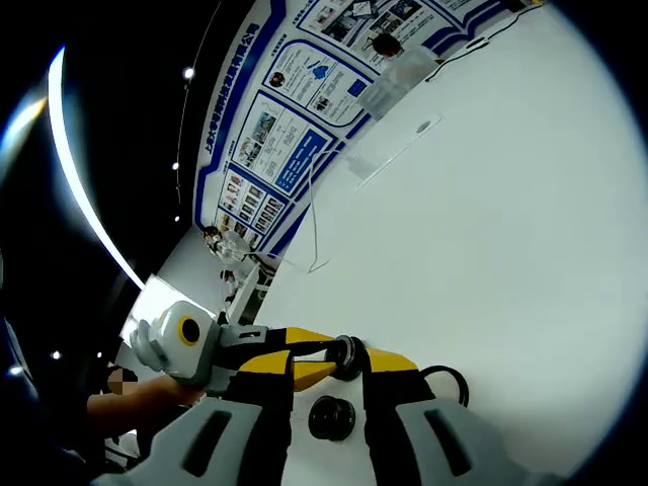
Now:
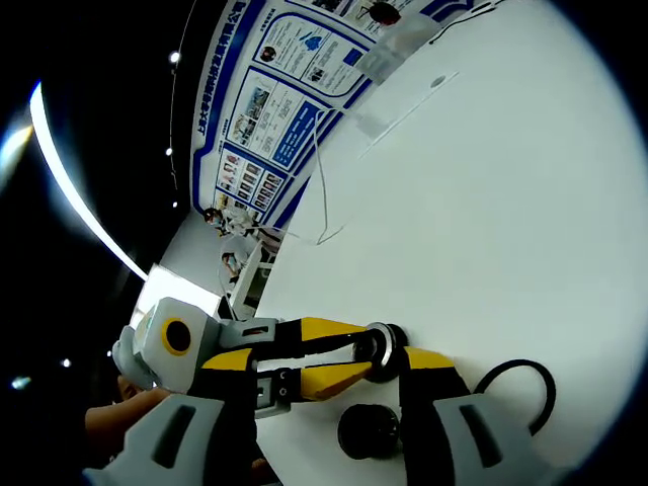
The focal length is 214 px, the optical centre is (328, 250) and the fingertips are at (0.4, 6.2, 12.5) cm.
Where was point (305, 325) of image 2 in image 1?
[289, 333]
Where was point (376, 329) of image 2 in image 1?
[342, 340]
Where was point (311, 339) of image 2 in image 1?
[292, 343]
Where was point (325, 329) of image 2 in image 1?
[304, 337]
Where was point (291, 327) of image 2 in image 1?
[278, 333]
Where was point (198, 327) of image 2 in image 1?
[205, 327]
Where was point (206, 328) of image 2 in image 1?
[210, 328]
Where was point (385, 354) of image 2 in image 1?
[346, 357]
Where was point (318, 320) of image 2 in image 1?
[300, 330]
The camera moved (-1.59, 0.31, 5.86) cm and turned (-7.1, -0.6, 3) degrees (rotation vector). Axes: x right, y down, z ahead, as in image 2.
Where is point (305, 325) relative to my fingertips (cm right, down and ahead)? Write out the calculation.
Match in image 1: (289, 333)
Lens distortion: too large to triangulate
Depth by eye: about 15.1 cm
Right of the camera: about -1.7 cm
Down from the camera: about 5.5 cm
From the fingertips = (right, down, depth) - fingertips = (-1.7, 5.5, 15.1) - (0.4, 6.2, 12.5) = (-2.1, -0.7, 2.6) cm
Between the fingers? no
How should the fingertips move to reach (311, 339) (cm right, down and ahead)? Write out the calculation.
Match in image 1: (292, 343)
Lens distortion: too large to triangulate
Depth by eye: about 14.2 cm
Right of the camera: about -1.2 cm
Down from the camera: about 6.3 cm
From the fingertips = (right, down, depth) - fingertips = (-1.2, 6.3, 14.2) - (0.4, 6.2, 12.5) = (-1.6, 0.1, 1.7) cm
Between the fingers? no
